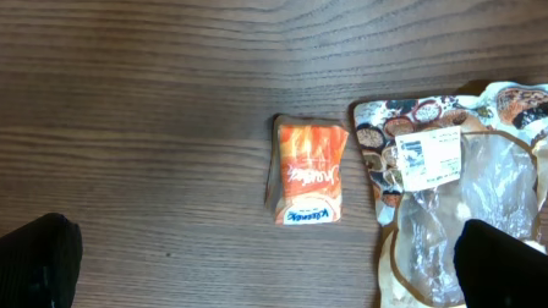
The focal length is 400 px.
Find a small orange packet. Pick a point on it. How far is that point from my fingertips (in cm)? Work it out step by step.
Where the fingertips would meet: pixel (260, 237), depth ~ 9.5 cm
Small orange packet: pixel (307, 139), depth ~ 27.7 cm
Forward = object depth - fingertip depth = 27.7 - 9.5 = 18.2 cm
Right of the fingertips ~ 3.1 cm
Down from the fingertips ~ -0.4 cm
Total distance = sqrt(forward**2 + right**2 + down**2) = sqrt(18.2**2 + 3.1**2 + (-0.4)**2) = 18.5 cm
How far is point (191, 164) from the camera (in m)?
0.304
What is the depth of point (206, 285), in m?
0.319
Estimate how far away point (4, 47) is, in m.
0.283
